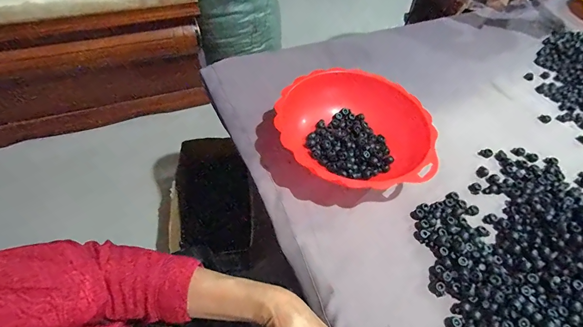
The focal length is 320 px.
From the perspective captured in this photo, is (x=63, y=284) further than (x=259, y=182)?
No

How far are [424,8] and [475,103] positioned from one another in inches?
18.86

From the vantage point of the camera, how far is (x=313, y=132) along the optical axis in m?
0.559

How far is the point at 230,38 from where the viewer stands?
4.143 feet

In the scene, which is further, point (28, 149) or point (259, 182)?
point (28, 149)

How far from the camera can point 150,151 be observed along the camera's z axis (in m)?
1.247

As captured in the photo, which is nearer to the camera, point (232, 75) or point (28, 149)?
point (232, 75)

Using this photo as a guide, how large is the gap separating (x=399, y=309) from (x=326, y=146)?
26.0 centimetres

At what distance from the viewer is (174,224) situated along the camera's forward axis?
2.892 feet

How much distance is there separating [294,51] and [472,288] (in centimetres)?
56.7

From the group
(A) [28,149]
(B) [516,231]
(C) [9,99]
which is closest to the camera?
(B) [516,231]

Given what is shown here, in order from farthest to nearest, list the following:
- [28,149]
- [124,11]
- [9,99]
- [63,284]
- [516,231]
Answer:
[28,149] > [9,99] > [124,11] > [516,231] > [63,284]

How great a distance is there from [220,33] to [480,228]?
3.649 feet

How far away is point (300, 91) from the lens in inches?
22.12

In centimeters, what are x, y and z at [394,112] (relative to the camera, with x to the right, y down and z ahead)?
(17.6, -8.7, 55.3)

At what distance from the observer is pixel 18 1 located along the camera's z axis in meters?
0.873

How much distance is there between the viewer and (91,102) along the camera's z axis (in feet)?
3.950

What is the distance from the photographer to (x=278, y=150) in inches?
20.96

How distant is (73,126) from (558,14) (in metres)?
1.679

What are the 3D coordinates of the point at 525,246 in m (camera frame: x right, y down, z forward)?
(0.331, 0.118, 0.458)

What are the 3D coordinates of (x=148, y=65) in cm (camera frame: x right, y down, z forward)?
(-51.3, -35.3, 116.4)

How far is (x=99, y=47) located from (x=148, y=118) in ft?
1.041

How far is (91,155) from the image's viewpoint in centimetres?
118.5
